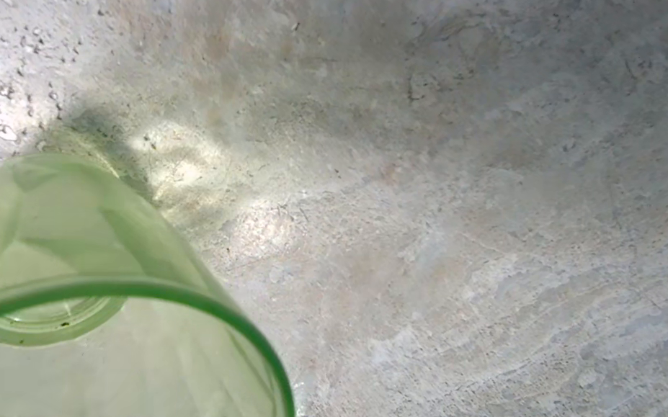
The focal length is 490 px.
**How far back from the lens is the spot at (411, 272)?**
Looks like 0.178 metres.

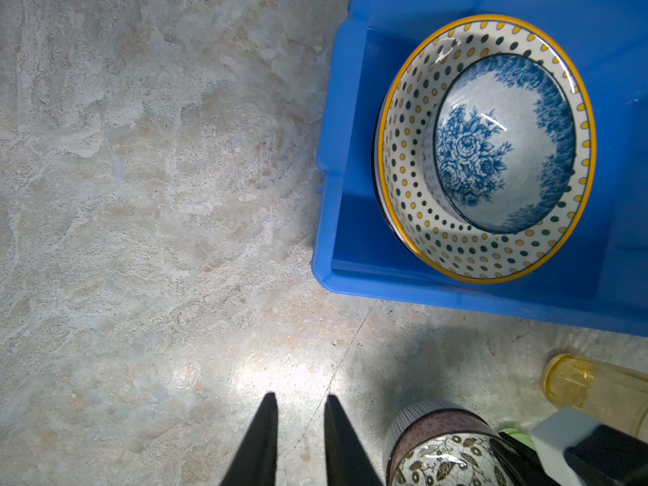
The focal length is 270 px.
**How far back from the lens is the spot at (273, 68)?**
Looks like 0.266 metres.

